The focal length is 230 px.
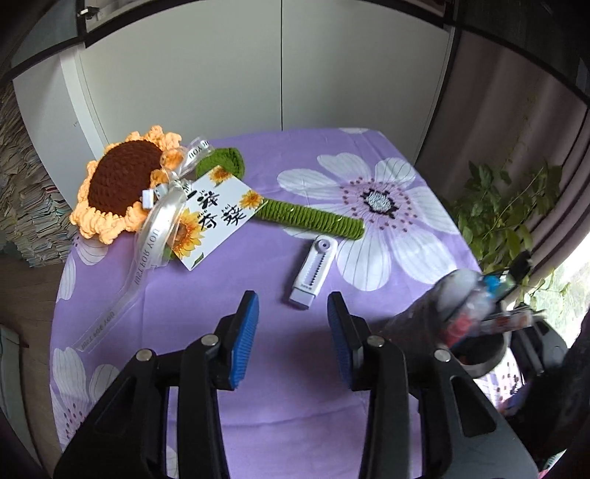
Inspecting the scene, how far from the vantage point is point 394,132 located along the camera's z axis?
26.04 inches

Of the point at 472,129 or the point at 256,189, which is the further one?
the point at 472,129

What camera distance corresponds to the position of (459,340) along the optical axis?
0.083 metres

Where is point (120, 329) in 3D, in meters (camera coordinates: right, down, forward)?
(-0.184, 0.093, 0.170)

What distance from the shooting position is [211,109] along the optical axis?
1.590 ft

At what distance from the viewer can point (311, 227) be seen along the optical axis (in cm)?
24.2

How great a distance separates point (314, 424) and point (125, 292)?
23.1 centimetres

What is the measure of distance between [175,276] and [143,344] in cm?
8.1

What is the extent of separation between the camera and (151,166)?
0.237 meters

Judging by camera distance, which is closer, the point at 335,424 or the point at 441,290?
the point at 441,290

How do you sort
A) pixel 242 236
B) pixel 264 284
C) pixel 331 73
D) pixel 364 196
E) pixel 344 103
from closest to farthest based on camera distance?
pixel 264 284 < pixel 242 236 < pixel 364 196 < pixel 331 73 < pixel 344 103

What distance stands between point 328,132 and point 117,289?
16.39 inches

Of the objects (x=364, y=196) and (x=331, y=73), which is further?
(x=331, y=73)

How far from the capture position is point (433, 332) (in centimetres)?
9.4

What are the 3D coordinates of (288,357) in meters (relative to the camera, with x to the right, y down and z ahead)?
(-0.007, 0.098, 0.172)

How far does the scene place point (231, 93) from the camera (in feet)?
1.516

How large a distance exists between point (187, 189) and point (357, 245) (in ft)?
0.669

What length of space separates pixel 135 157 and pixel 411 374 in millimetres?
336

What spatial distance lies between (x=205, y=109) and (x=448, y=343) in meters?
0.633

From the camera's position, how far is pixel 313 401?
150 millimetres

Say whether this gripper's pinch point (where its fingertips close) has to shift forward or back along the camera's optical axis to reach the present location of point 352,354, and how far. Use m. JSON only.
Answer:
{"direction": "back", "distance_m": 0.058}

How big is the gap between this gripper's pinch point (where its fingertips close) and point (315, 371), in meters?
0.083

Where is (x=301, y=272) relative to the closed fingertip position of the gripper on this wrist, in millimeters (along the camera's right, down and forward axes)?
(5, -6, 75)

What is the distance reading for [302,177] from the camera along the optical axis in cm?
30.5

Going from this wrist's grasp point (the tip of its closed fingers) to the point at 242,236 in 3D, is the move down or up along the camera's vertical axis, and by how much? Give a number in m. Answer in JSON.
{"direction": "up", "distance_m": 0.039}

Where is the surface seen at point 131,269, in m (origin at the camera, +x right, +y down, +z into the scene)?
(-0.174, 0.030, 0.191)

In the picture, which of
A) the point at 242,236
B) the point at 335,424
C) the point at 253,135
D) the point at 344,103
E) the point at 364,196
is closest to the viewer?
the point at 335,424
